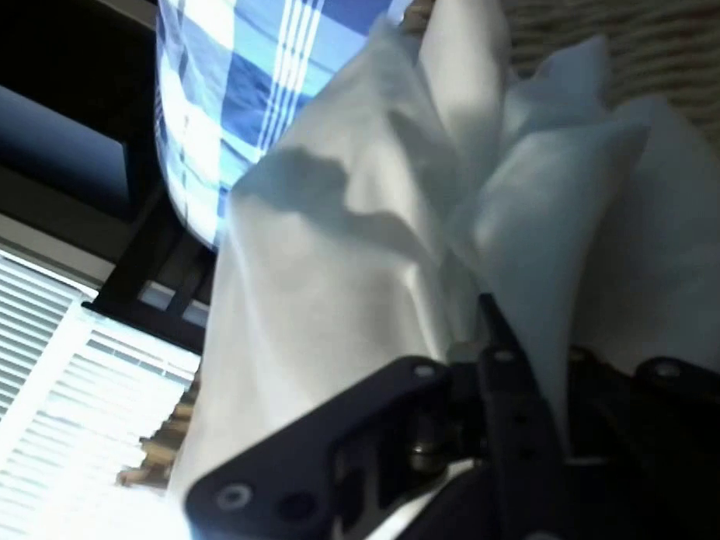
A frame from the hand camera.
nearer the camera, point (237, 136) or point (78, 107) = Point (237, 136)
point (114, 517) distance to camera = 1257mm
camera range to point (568, 361) = 123mm
dist point (697, 106) to point (191, 214) = 1128mm
lens-to-point (191, 214) distance = 1259mm
estimated depth of point (697, 106) = 260mm
